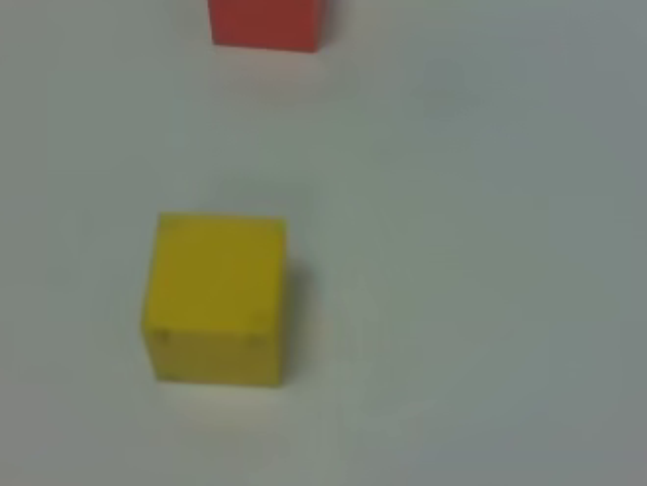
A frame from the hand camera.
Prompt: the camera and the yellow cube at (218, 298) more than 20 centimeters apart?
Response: Yes.

